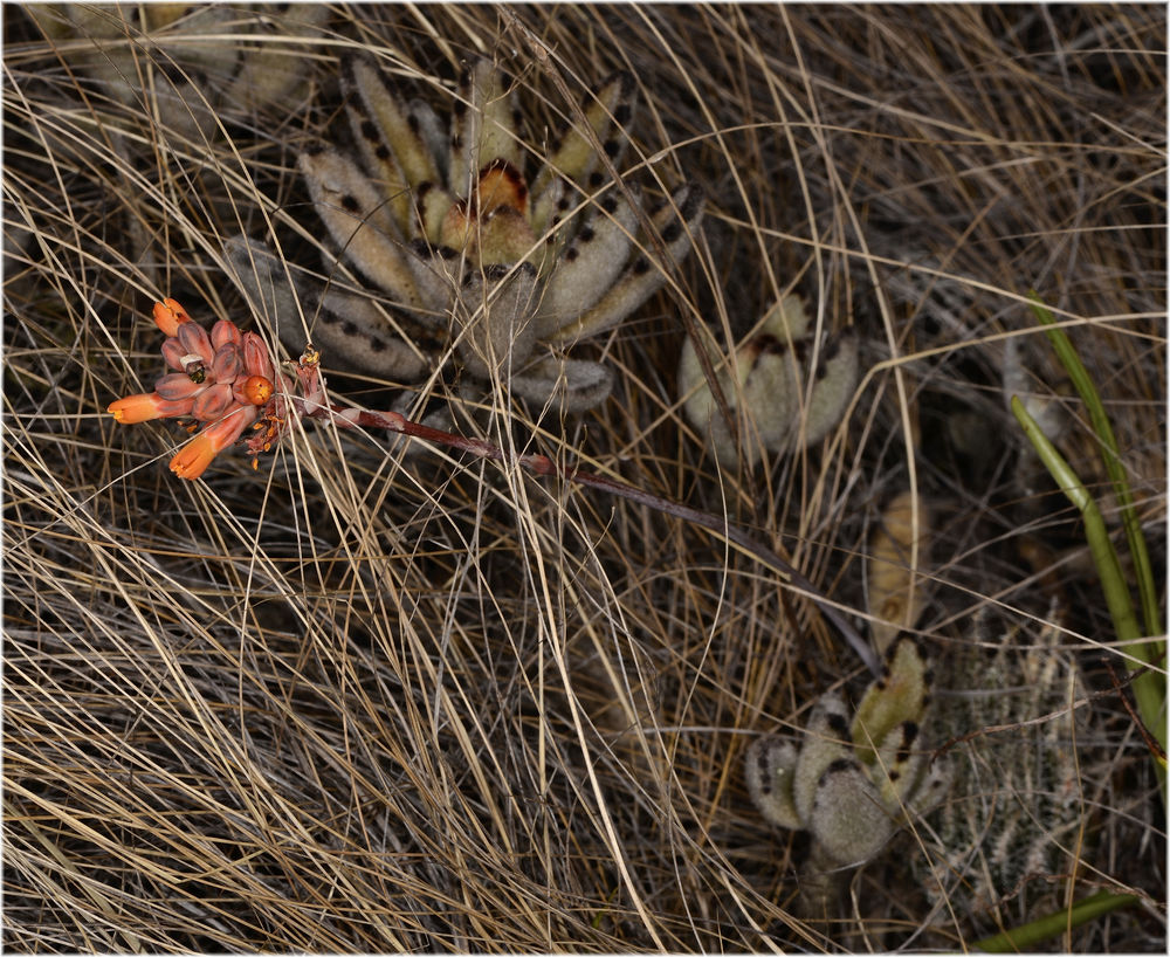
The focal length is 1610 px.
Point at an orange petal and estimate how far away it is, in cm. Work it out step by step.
Position in the image: (212, 442)
Endpoints: (174, 473), (254, 407)
Size in the image = √((254 - 174)² + (473 - 407)²) = 104 px
True size ≈ 1.5 cm
Depth = focal length × true size / size in the image = 1610 × 1.5 / 104 = 23.2 cm
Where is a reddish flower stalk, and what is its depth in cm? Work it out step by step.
Position in the image: (273, 405)
Endpoints: (167, 364), (875, 656)
Size in the image = √((875 - 167)² + (656 - 364)²) = 766 px
True size ≈ 11.3 cm
Depth = focal length × true size / size in the image = 1610 × 11.3 / 766 = 23.8 cm
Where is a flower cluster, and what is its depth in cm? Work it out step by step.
Position in the image: (211, 389)
Endpoints: (155, 321), (276, 438)
Size in the image = √((276 - 155)² + (438 - 321)²) = 168 px
True size ≈ 2.5 cm
Depth = focal length × true size / size in the image = 1610 × 2.5 / 168 = 24.0 cm
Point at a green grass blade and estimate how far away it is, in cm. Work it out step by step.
Position in the image: (1108, 459)
Endpoints: (1033, 293), (1160, 632)
Size in the image = √((1160 - 1033)² + (632 - 293)²) = 362 px
True size ≈ 7.1 cm
Depth = focal length × true size / size in the image = 1610 × 7.1 / 362 = 31.6 cm
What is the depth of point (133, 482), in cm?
31.0
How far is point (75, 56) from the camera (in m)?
0.32
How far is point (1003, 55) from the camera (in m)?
0.38
